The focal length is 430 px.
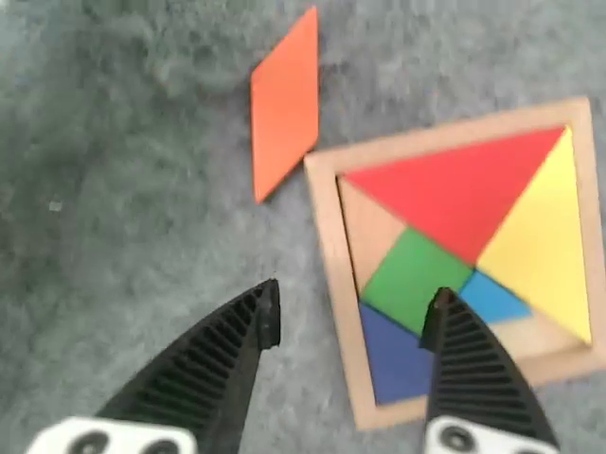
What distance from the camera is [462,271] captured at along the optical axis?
189mm

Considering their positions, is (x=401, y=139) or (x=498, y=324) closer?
(x=401, y=139)

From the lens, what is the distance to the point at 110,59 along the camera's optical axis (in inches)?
6.70

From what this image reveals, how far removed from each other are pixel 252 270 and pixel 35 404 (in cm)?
10.8

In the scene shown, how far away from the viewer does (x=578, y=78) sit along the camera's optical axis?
0.196 m

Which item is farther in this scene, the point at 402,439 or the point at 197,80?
the point at 402,439

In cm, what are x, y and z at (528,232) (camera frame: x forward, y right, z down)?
(18.9, 10.1, 0.5)

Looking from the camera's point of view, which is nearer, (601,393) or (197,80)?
(197,80)

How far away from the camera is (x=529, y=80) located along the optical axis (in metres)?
0.194

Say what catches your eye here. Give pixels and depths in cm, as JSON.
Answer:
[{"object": "tray", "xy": [327, 246], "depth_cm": 18.2}]

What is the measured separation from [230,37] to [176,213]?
2.96 inches

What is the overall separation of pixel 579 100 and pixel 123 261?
0.677 feet

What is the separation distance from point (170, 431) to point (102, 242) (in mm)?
123

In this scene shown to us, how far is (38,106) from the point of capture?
0.550 ft

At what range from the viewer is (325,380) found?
0.643 ft

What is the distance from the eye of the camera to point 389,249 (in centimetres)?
18.6

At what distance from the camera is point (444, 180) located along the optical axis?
182 mm

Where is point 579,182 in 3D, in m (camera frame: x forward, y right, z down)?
(0.192, 0.124, -0.018)
